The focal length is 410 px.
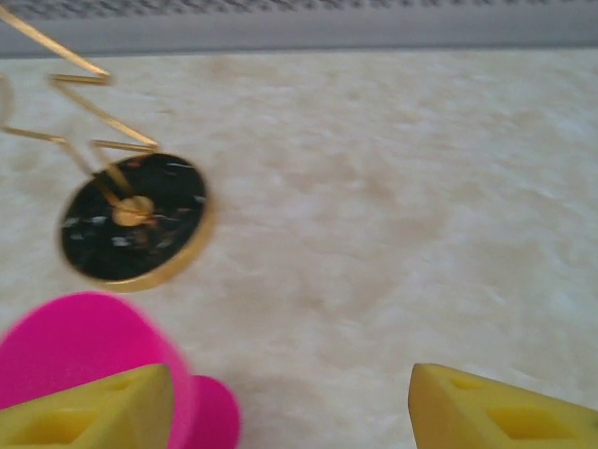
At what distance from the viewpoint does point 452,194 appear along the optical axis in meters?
0.388

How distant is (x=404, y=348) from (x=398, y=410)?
0.046m

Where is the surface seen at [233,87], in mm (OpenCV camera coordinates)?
(-82, -172, 508)

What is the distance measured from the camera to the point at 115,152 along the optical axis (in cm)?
46.7

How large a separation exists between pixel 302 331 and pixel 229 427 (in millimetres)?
91

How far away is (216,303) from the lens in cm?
35.1

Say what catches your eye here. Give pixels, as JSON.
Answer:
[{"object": "pink glass", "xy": [73, 356]}]

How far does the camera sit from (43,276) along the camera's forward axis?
384mm

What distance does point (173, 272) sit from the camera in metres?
0.364

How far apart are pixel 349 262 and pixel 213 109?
26.3cm

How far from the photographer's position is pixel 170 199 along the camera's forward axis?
0.393m

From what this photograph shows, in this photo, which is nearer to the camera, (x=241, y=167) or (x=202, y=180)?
(x=202, y=180)

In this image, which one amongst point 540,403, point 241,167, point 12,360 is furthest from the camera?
point 241,167

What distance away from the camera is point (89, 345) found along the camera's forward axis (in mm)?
188

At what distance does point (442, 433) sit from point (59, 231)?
407 mm

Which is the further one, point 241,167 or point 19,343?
point 241,167

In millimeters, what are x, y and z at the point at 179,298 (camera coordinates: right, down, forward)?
(-107, 66, 357)

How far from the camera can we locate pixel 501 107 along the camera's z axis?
1.454 ft
